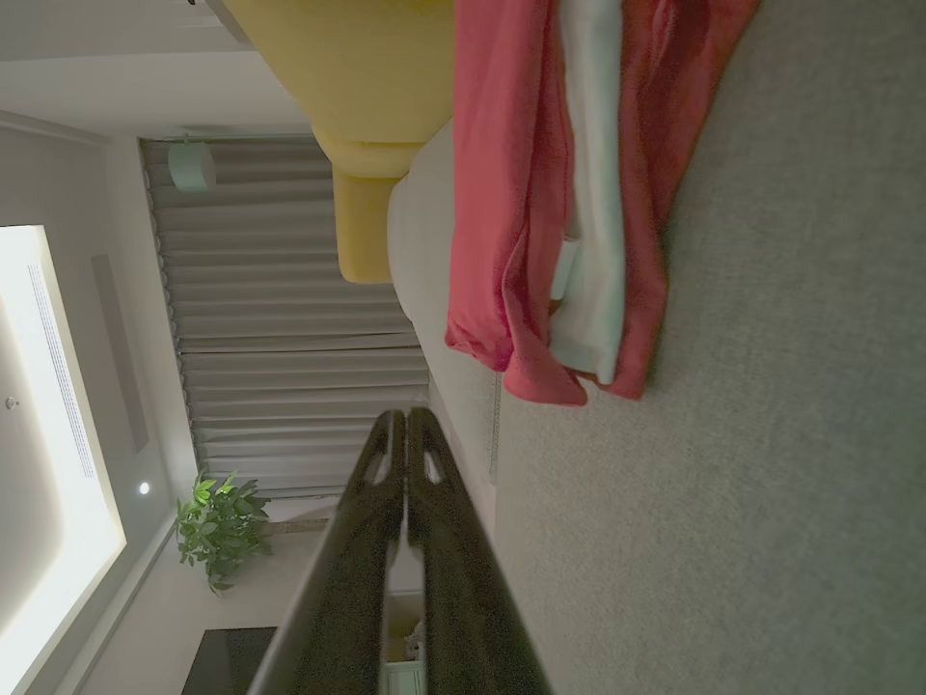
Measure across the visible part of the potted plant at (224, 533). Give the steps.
True size ≈ 56.8 cm
Opposite edges: (178, 537), (260, 530)
Size in the image = √((260 - 178)² + (537 - 530)²) = 82 px
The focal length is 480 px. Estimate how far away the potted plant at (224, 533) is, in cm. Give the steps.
Depth = focal length × true size / size in the image = 480 × 56.8 / 82 = 332.5 cm
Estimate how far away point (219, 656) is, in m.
2.717
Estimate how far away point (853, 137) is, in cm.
10.4
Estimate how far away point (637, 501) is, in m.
0.192
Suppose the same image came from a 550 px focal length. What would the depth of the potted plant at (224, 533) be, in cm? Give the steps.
Depth = focal length × true size / size in the image = 550 × 56.8 / 82 = 381.0 cm
